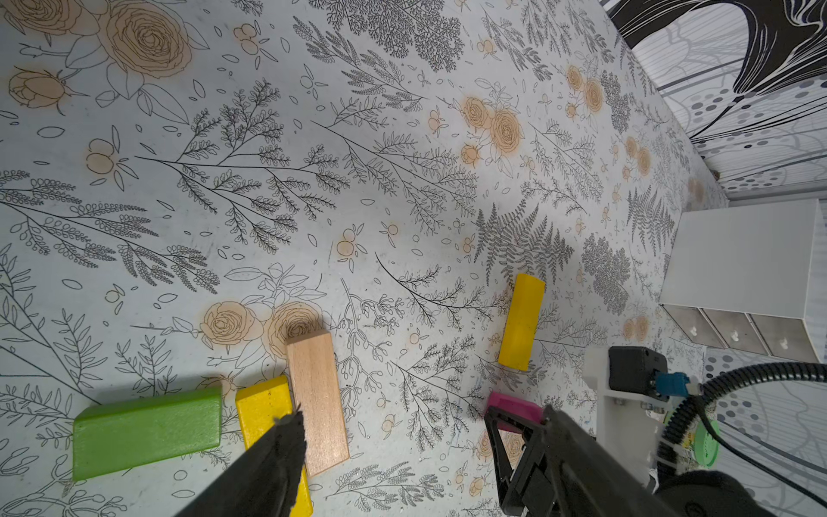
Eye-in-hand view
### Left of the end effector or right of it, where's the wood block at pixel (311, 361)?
Left

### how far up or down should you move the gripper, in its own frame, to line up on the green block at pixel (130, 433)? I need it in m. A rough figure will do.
Down 0.06 m

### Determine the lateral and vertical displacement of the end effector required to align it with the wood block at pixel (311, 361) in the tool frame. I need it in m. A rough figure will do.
Left 0.07 m; down 0.06 m

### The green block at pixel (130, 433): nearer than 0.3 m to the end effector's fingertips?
Yes

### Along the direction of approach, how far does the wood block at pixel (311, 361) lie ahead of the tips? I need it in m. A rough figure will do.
0.09 m

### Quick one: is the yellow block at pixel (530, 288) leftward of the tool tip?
No

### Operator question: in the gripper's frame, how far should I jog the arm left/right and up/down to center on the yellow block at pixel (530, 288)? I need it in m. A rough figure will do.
Right 0.12 m; down 0.07 m

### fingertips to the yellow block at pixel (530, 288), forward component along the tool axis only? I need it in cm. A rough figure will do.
20 cm

